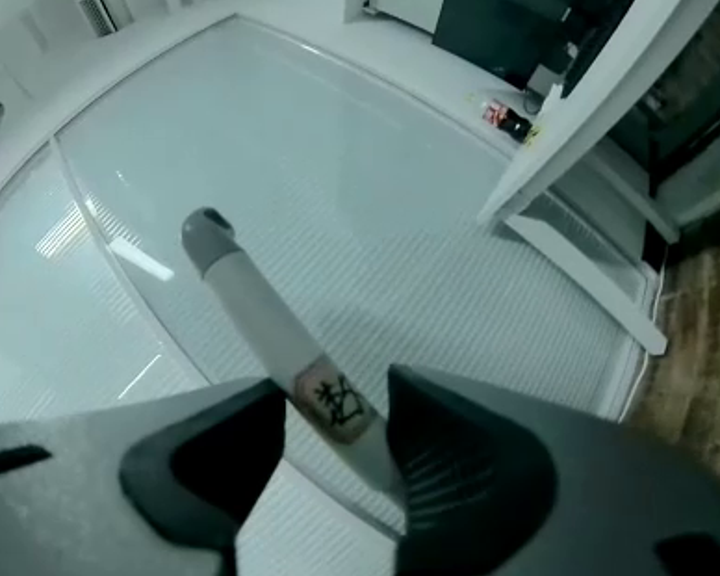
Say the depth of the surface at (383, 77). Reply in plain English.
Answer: The depth at the surface at (383, 77) is 91.7 centimeters.
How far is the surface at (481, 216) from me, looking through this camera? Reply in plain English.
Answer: Along the camera's viewing axis, the surface at (481, 216) is 75.7 centimeters out.
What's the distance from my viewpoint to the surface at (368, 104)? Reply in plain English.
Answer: By my estimate, the surface at (368, 104) is 89.2 centimeters from the camera.
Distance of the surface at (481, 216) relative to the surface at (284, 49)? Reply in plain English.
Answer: The direct distance between the surface at (284, 49) and the surface at (481, 216) works out to 110.4 centimeters.
